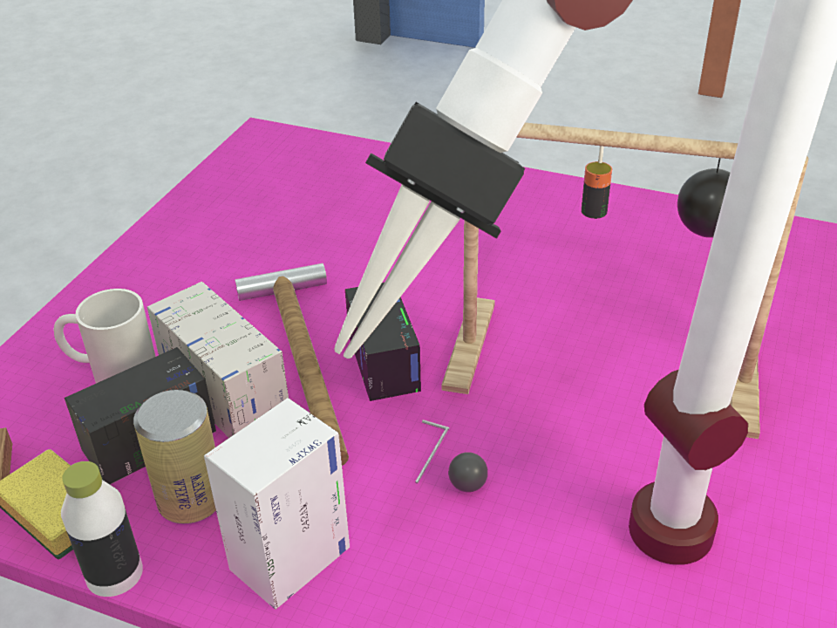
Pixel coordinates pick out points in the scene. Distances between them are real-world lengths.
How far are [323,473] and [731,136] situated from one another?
273.9 centimetres

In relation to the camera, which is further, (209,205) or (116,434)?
(209,205)

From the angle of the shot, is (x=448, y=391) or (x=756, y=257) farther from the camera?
(x=448, y=391)

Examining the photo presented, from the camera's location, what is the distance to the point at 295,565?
882 mm

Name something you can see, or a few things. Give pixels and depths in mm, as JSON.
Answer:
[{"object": "mug", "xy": [112, 341], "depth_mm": 1057}]

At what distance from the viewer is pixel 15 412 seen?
43.00 inches

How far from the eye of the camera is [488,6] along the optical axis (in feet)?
13.576

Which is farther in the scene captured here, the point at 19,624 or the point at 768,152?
the point at 19,624

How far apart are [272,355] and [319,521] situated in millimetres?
204

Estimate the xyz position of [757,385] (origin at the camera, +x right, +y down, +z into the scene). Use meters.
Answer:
(0.367, 0.078, 1.083)

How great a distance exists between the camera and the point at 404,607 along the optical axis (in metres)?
0.889

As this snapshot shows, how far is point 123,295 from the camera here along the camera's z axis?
43.34 inches

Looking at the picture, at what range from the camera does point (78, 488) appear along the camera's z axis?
2.716 feet

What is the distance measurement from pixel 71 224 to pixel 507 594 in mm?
2367

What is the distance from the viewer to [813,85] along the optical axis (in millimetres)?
642

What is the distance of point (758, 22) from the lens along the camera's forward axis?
3.960 metres

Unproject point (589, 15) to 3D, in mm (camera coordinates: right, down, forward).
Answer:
(98, -171, 572)

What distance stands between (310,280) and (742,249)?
2.084 feet
